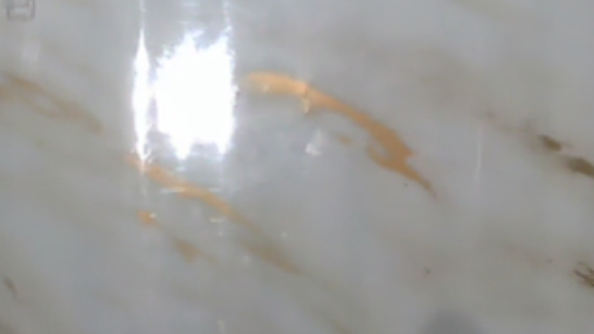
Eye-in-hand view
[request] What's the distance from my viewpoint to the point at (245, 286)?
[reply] roughly 43.7 centimeters
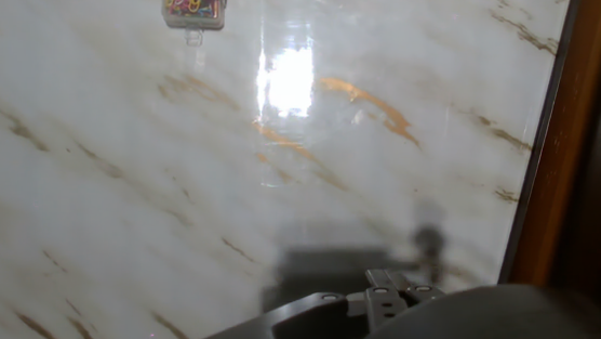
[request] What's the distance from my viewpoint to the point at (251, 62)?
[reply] roughly 44.6 centimeters
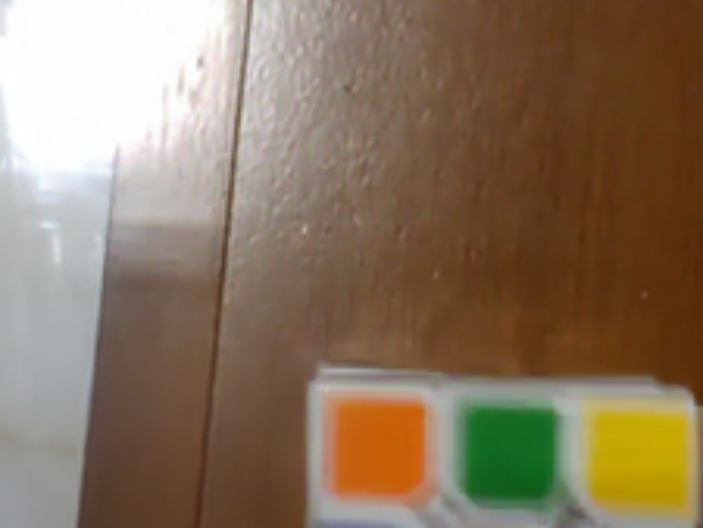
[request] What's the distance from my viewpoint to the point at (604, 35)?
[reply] roughly 26.3 centimeters
